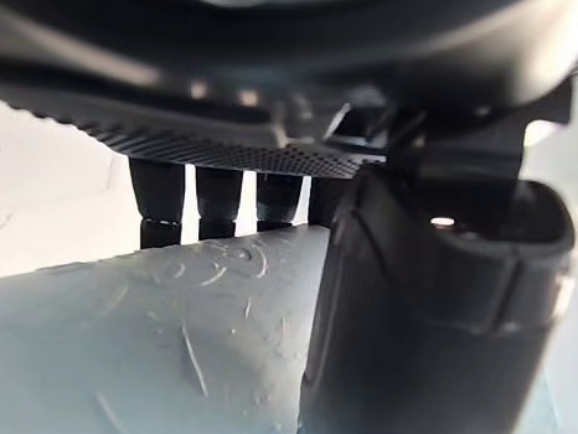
The surface at x=331, y=118 appears at a camera distance of 2.3 inches.
The 3D distance between the surface at x=267, y=277 and the surface at x=161, y=355 comes to 1.5 inches.
The front-to-back separation from the surface at x=89, y=411 back to the surface at x=267, y=277 is 1.6 inches.
Comparing the surface at x=316, y=225 and the surface at x=3, y=282, the more distant object is the surface at x=316, y=225.
The distance of the surface at x=227, y=146 from the surface at x=316, y=225 is about 2.6 inches.
The picture puts the surface at x=227, y=146 at a depth of 3.2 inches.
The estimated depth of the surface at x=161, y=355 from the camera is 3.3 inches.
